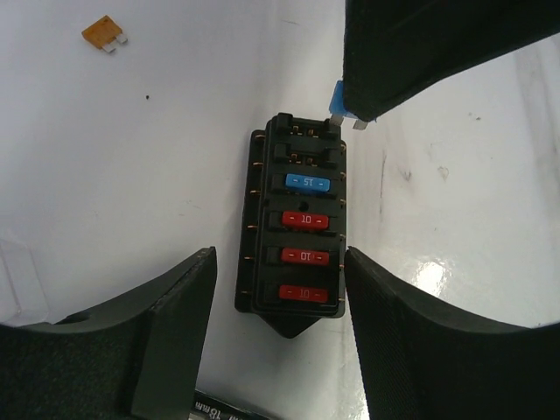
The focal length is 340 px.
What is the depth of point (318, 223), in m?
0.148
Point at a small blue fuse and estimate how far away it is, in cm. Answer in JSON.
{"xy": [308, 184], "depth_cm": 15.1}
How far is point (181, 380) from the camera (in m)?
0.101
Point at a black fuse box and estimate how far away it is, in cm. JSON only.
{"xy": [290, 273], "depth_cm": 14.5}
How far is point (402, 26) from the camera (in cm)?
8.8
